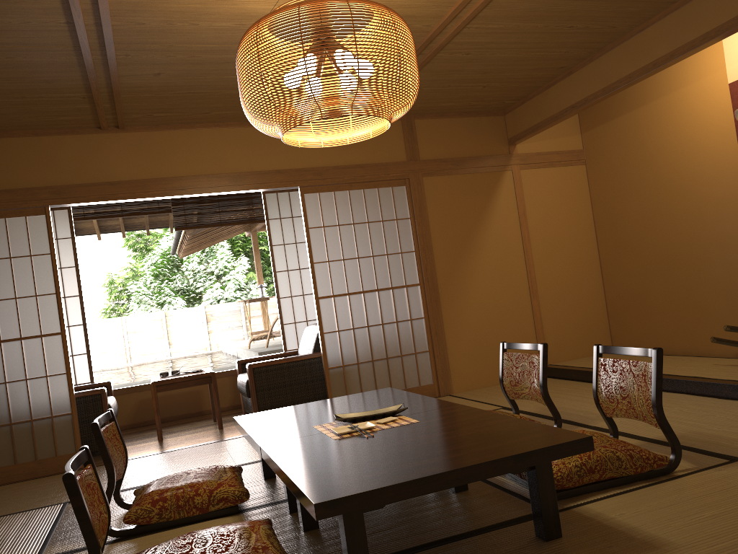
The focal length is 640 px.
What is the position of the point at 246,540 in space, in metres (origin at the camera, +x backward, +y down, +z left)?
(-2.22, 0.87, 0.42)

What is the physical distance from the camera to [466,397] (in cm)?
535

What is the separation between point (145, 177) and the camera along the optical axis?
4920 millimetres

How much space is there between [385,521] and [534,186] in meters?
4.16

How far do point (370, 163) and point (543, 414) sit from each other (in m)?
2.56

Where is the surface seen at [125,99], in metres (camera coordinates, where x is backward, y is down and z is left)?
(-4.34, -1.29, 1.65)

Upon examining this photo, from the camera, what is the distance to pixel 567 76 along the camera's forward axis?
5.06 metres

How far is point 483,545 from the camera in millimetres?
2282

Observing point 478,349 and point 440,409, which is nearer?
point 440,409

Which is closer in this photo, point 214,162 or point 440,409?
point 440,409

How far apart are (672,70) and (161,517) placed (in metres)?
4.90

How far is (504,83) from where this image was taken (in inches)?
203

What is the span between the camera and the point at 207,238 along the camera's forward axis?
33.7 ft

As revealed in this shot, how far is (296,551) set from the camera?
2.48m

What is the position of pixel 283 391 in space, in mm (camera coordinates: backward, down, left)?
(-5512, 875, 737)

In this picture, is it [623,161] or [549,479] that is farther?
[623,161]

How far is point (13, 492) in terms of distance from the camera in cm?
420

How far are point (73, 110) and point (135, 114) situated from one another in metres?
0.42

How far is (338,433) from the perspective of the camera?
2775 mm

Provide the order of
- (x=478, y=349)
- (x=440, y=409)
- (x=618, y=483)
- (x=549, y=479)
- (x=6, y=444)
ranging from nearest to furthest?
(x=549, y=479) < (x=618, y=483) < (x=440, y=409) < (x=478, y=349) < (x=6, y=444)

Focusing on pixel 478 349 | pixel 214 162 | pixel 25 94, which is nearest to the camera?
pixel 25 94

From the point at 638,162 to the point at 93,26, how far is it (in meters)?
4.43

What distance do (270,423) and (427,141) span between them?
10.8 ft
